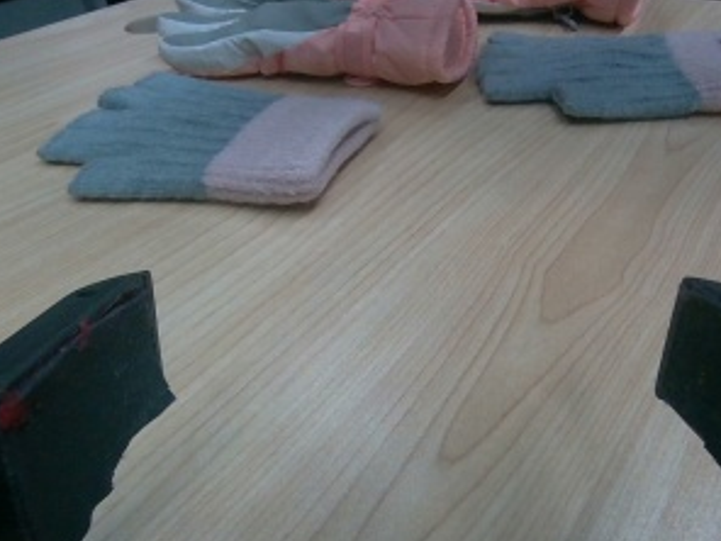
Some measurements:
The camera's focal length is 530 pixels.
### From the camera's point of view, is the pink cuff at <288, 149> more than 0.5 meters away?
no

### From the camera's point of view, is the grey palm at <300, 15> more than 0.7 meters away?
no

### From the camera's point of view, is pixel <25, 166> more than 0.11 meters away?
yes

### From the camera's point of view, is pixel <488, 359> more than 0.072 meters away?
yes

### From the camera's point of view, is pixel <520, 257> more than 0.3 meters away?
no

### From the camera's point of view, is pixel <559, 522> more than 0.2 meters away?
no

